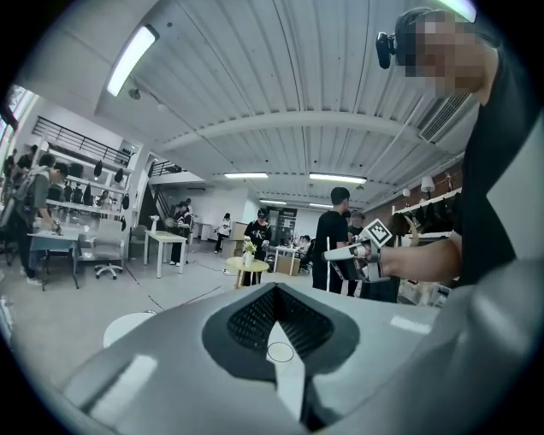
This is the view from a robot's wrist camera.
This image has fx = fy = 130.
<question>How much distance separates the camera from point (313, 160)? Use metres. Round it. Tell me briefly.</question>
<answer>2.7 metres from the camera.</answer>
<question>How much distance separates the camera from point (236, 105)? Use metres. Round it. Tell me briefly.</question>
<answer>1.5 metres from the camera.</answer>
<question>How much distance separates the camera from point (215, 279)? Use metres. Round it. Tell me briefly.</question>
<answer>2.4 metres from the camera.</answer>
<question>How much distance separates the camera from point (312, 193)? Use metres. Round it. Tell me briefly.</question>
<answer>4.6 metres from the camera.</answer>
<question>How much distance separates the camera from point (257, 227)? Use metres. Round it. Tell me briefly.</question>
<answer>2.1 metres from the camera.</answer>
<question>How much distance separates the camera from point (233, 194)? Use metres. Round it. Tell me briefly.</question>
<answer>4.7 metres from the camera.</answer>
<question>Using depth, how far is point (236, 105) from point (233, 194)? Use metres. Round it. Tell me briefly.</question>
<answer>Around 3.4 metres.</answer>
